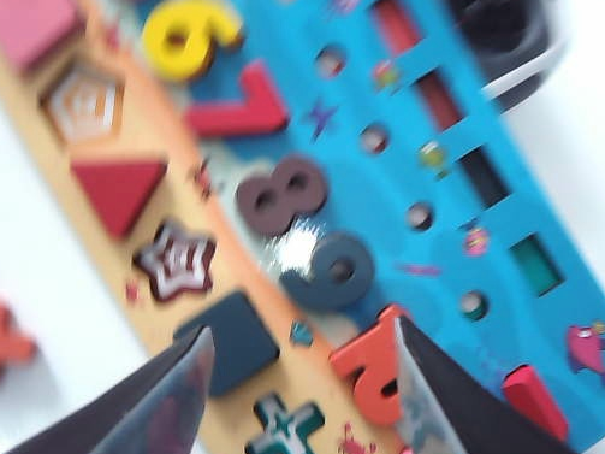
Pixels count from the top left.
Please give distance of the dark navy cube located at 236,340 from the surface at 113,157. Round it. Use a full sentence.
Taking depth into account, the dark navy cube located at 236,340 and the surface at 113,157 are 9 centimeters apart.
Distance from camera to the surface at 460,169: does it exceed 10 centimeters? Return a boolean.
True
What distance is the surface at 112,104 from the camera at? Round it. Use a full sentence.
Looking through the camera, the surface at 112,104 is about 22 centimeters away.
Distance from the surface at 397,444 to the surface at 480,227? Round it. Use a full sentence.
Measured point to point, the surface at 480,227 and the surface at 397,444 are 9 centimeters apart.
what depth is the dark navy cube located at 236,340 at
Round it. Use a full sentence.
The depth at the dark navy cube located at 236,340 is 21 centimeters.
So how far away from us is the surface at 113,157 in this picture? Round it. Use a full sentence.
Measured from the camera, the surface at 113,157 is 22 centimeters away.
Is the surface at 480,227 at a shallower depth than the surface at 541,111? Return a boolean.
True
